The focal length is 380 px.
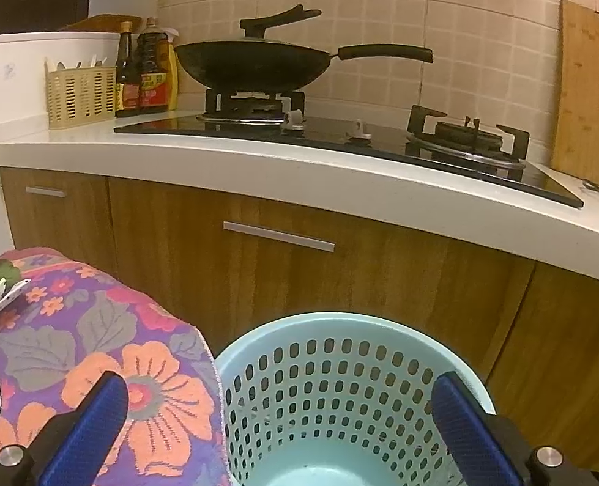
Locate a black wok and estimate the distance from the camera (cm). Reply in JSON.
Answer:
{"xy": [251, 65], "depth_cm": 60.3}

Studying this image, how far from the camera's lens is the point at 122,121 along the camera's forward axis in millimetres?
807

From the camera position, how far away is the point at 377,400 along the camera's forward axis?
428mm

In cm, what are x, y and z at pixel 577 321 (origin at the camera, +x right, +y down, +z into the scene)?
(33.1, 8.4, 35.1)

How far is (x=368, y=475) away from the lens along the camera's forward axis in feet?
1.465

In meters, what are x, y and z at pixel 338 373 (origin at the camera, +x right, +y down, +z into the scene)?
(0.047, 0.155, 0.432)

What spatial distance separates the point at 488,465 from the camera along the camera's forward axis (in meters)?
0.068

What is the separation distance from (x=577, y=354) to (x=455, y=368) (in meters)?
0.190

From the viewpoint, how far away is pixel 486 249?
370mm

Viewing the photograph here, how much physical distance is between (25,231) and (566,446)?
1.097 metres

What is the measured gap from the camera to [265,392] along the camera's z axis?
1.309 ft

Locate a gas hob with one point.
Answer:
(346,138)

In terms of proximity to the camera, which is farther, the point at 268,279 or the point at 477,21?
the point at 477,21

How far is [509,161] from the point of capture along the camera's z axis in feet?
1.778

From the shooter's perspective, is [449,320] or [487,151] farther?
[487,151]

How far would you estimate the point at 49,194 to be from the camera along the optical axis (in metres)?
0.578

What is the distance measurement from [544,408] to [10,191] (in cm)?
105.5

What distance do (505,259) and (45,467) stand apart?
1.367ft
